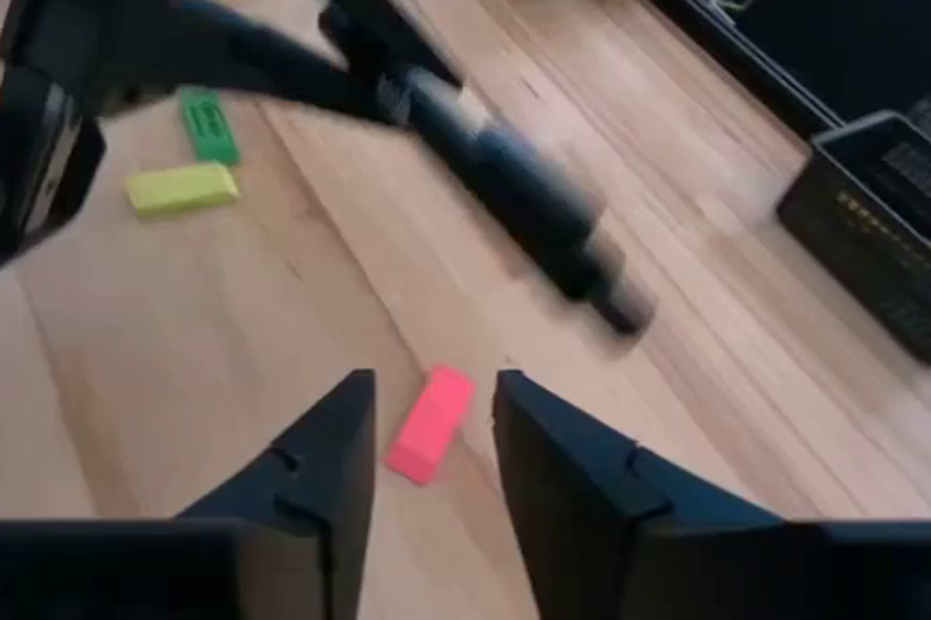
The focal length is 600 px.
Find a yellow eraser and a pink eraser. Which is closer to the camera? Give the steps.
Yellow eraser: pixel (197, 186), depth ≈ 28.6 cm
Pink eraser: pixel (435, 415), depth ≈ 24.8 cm
Compare the depths: 24.8 < 28.6
Closer to the camera: pink eraser
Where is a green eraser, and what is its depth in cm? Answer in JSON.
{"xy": [206, 119], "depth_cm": 31.1}
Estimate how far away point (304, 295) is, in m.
0.273
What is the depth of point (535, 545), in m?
0.085
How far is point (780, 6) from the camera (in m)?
1.875
